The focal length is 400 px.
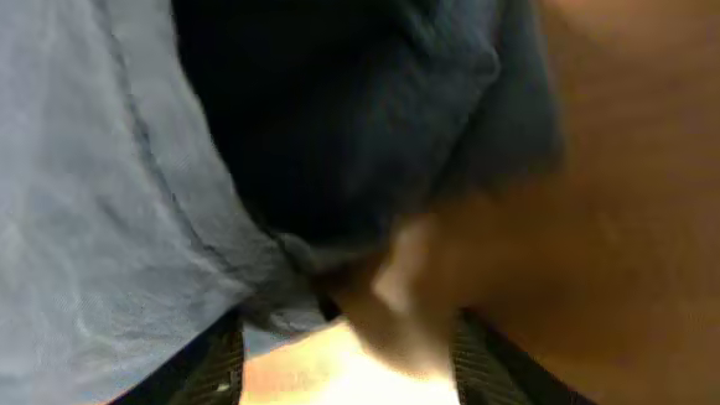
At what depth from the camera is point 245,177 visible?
10.8 cm

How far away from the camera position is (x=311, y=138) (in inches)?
3.92

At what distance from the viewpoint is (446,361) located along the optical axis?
99 millimetres

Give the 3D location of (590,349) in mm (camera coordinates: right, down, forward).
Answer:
(49, 31, 87)

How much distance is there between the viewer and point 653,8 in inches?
3.18

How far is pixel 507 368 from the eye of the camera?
67 millimetres

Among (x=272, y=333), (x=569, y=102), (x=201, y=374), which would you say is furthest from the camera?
(x=272, y=333)

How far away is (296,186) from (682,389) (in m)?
0.092

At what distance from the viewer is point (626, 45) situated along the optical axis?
83 millimetres

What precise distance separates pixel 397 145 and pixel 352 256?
31mm

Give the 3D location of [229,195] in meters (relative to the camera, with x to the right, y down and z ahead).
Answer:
(-0.036, -0.002, 0.109)

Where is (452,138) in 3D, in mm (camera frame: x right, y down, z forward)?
(21, -15, 92)

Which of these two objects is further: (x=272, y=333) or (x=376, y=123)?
(x=272, y=333)

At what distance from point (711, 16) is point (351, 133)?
0.241 ft

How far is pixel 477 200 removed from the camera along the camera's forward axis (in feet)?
0.310

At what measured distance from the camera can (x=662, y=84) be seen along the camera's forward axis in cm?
8.1

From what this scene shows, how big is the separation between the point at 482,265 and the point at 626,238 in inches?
1.15

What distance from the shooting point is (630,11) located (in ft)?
0.270

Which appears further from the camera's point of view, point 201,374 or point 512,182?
point 512,182

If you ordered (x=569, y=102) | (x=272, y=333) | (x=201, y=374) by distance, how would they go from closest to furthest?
1. (x=201, y=374)
2. (x=569, y=102)
3. (x=272, y=333)

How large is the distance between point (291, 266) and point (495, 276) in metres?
0.052

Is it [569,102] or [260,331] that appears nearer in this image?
[569,102]
